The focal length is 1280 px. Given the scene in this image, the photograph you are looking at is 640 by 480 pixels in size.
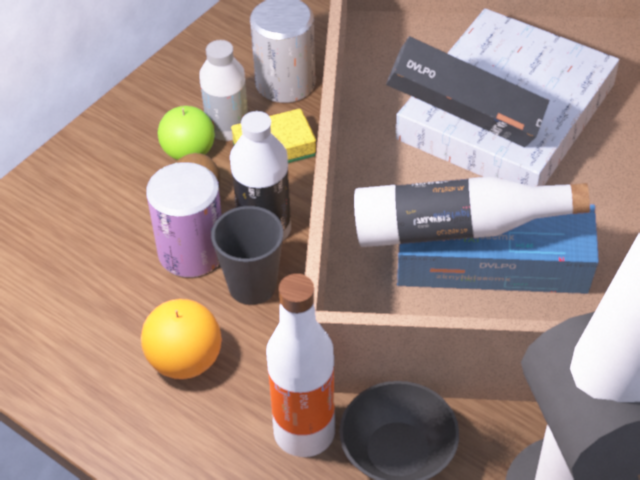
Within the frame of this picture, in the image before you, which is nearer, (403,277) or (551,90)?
(403,277)

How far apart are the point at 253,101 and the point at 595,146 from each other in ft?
1.36

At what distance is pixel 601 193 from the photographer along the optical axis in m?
1.45

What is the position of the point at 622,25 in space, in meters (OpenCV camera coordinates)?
(0.387, -0.274, 1.635)

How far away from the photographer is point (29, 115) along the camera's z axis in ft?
5.18

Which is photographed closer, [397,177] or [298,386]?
[298,386]

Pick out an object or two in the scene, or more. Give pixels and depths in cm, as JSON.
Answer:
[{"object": "bowl", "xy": [399, 432], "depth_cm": 125.5}, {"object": "bottle", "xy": [458, 209], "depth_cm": 126.5}]

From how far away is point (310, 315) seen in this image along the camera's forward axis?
3.610 feet

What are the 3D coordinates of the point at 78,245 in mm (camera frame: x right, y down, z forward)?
(-269, 6, 1421)

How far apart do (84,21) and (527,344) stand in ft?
2.35

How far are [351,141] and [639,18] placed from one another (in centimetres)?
42.5

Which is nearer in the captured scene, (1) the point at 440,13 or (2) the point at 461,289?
(2) the point at 461,289

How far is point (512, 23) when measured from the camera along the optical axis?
5.174ft

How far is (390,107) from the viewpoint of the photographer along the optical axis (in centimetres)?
154.7

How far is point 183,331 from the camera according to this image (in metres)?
1.25

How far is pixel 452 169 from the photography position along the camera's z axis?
1.48 m

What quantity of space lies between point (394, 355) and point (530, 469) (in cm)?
16.7

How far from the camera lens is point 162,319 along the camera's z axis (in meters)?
1.26
